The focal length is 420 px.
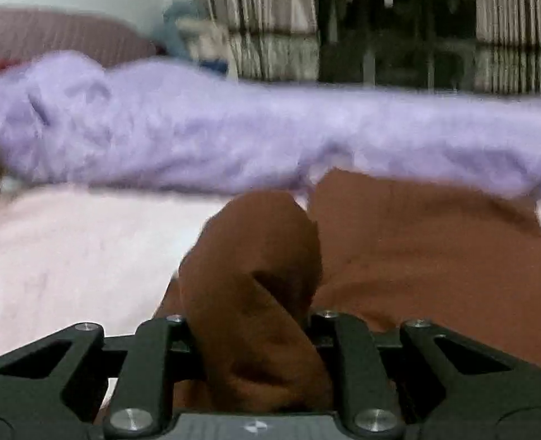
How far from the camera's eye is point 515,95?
219.0cm

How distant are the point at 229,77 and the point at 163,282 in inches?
84.69

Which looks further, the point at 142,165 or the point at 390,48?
the point at 390,48

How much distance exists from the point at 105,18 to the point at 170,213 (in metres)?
1.754

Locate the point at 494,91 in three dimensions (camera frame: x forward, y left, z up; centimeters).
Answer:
(221.5, -138.6, 77.3)

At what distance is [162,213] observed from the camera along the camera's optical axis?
57.4cm

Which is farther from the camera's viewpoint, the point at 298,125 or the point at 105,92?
the point at 105,92

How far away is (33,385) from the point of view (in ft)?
0.198

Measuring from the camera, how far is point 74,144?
0.748 meters

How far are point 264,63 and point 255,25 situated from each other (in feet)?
0.812

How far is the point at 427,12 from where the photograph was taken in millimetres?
2853

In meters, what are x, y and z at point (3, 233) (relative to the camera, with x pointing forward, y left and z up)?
(0.506, 0.378, -0.023)

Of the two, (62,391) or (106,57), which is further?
(106,57)

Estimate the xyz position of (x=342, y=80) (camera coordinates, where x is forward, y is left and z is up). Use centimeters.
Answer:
(333.8, -61.0, 116.7)

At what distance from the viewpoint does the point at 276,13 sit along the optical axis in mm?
2299

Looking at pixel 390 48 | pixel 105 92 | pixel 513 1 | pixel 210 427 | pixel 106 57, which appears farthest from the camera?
pixel 390 48

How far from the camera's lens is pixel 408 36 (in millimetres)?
3008

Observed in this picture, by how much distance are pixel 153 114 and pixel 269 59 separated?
1.668m

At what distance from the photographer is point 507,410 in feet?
0.181

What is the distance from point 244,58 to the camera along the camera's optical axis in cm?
237.5

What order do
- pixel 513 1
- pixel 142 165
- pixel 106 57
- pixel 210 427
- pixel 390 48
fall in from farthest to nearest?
pixel 390 48 → pixel 513 1 → pixel 106 57 → pixel 142 165 → pixel 210 427

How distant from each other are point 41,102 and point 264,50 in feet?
5.793

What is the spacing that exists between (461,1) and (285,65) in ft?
5.494
